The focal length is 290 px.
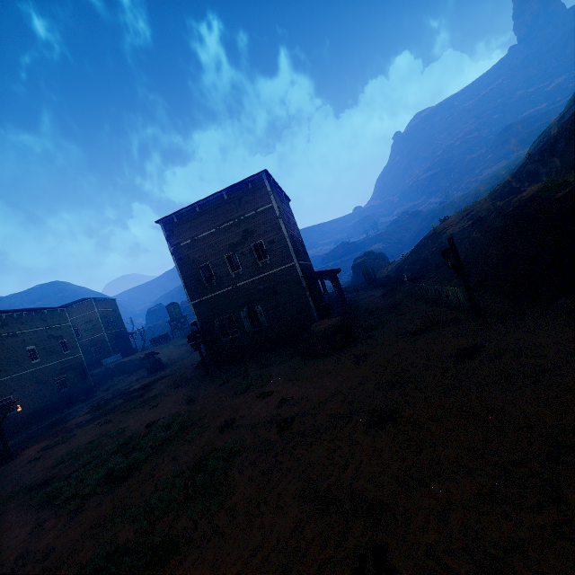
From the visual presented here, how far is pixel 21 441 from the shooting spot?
21.2 metres

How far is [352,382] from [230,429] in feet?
13.8

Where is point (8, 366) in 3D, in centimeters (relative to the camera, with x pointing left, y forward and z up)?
(2603, 2683, -734)

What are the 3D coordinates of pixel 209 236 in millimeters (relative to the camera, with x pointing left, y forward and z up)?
(5225, 19328, 3413)

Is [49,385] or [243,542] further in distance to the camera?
[49,385]

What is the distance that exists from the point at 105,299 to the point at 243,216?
4467 cm

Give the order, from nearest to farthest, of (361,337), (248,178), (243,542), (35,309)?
(243,542) → (361,337) → (248,178) → (35,309)

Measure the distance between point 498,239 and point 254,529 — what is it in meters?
14.7

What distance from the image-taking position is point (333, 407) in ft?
26.3

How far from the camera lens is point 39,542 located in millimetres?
6914

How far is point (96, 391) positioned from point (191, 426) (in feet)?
110

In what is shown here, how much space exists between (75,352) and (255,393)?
110ft

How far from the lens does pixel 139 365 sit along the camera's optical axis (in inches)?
1617

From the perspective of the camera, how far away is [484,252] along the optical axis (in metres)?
14.7

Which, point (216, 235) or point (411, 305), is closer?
point (411, 305)

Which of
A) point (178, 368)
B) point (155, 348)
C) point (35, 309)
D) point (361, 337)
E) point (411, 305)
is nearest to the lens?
point (361, 337)

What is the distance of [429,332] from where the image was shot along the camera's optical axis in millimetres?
10789

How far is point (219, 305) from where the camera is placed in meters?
19.5

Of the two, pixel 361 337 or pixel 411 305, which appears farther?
pixel 411 305

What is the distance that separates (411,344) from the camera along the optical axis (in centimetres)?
1019

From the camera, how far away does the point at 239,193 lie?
18719 mm

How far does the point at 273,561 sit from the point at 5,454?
70.9ft

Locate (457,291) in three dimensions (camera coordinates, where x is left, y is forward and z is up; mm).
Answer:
(-7009, 11836, -166)
